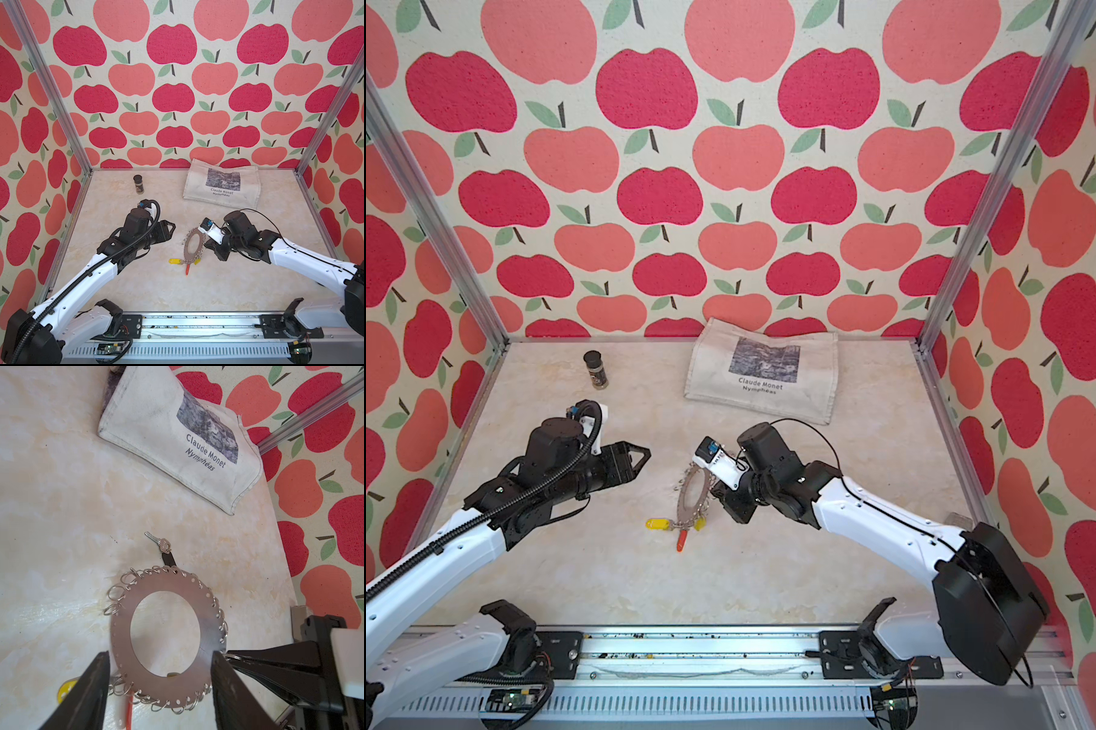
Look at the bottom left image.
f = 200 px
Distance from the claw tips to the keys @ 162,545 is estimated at 25.8 centimetres.
